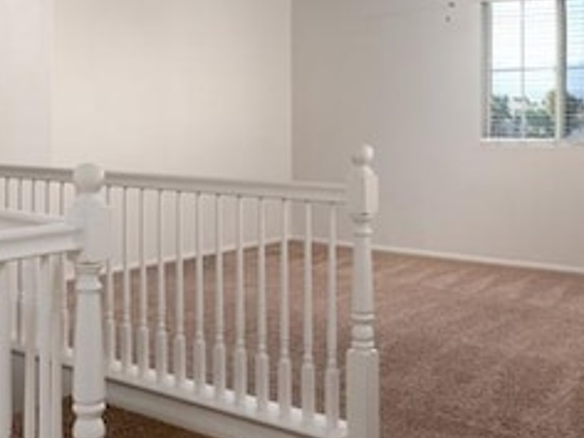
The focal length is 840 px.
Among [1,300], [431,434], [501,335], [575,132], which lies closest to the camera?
[1,300]

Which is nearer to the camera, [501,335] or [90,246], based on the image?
[90,246]

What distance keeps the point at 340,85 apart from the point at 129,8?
7.14 feet

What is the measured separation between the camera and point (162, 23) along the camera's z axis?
21.5 ft

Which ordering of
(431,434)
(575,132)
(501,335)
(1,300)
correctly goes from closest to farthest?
(1,300)
(431,434)
(501,335)
(575,132)

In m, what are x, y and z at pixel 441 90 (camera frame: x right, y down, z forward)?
(1.24, -1.08, 6.99)

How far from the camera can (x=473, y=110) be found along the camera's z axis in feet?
22.5

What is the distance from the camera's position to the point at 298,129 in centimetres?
792

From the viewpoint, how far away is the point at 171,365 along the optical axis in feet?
13.0

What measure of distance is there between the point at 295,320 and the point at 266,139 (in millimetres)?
3000

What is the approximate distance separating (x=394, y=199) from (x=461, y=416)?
386 cm

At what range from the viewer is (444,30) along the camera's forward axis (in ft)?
22.7

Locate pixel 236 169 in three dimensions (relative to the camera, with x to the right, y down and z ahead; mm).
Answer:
(-501, -451, 7406)

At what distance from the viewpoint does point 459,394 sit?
3851 millimetres

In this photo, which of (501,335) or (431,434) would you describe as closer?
(431,434)

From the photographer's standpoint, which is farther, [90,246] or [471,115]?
[471,115]

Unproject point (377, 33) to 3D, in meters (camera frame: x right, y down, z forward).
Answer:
(0.74, -1.64, 7.28)

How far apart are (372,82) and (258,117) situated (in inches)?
42.4

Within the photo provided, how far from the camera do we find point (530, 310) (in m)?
5.35

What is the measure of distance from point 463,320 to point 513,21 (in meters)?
2.75

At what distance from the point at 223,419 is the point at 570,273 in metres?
3.92

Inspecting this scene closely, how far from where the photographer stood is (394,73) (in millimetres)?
7222

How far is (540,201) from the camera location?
658cm
